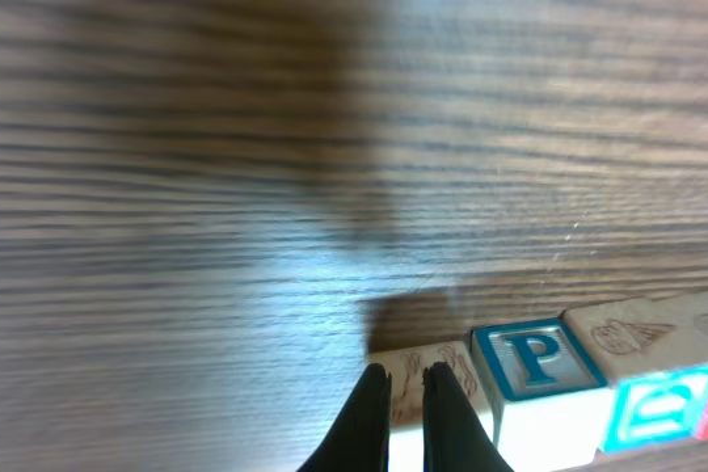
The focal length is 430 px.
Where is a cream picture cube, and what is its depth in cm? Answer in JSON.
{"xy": [707, 369], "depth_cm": 11.4}
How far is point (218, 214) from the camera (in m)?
0.10
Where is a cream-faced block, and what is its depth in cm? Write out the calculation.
Location: (550, 393)
Opposite edges: (493, 407), (601, 377)
Size in the image = √((601 − 493)² + (407 − 377)²) = 112 px
Real size ≈ 3.1 cm
Depth = focal length × real size / size in the image = 430 × 3.1 / 112 = 11.9 cm
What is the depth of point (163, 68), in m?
0.09
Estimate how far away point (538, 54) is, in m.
0.10
